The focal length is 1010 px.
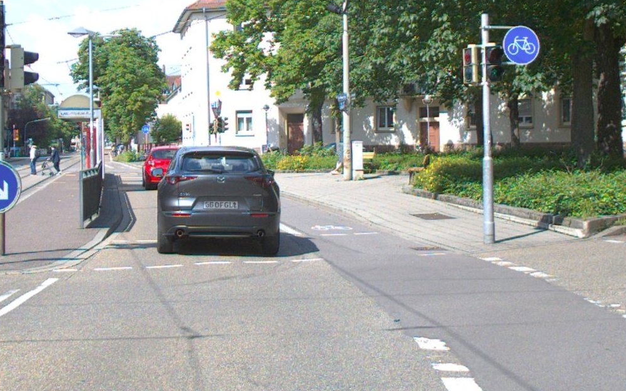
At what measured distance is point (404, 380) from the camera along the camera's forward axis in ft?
22.4

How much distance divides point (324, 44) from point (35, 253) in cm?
3018

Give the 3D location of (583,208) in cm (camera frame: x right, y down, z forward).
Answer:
(467, 19, 1808)

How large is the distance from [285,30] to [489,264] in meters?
46.1

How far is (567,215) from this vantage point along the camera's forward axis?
18056 mm

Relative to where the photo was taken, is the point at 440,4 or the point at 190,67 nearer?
the point at 440,4

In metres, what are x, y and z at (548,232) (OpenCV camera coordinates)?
(4.00, 0.58, 17.75)

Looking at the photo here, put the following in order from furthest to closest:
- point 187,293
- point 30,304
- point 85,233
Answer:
point 85,233 > point 187,293 > point 30,304

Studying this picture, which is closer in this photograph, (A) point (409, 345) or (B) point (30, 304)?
(A) point (409, 345)

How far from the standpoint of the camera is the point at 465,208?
22428 millimetres

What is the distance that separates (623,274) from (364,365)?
558cm

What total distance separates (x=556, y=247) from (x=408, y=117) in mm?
49656

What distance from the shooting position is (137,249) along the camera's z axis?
49.3ft

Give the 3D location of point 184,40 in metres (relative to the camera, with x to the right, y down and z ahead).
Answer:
(-9.85, -11.29, 76.69)

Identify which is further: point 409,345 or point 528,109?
point 528,109

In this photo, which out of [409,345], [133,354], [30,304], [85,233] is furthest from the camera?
[85,233]

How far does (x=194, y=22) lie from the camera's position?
68.7 metres

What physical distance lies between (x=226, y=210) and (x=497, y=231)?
6281mm

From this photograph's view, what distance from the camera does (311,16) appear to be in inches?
1981

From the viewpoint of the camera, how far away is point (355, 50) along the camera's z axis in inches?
1637

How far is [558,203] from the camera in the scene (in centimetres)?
1885

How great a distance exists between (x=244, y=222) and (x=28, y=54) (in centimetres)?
364

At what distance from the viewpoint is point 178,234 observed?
46.2 feet
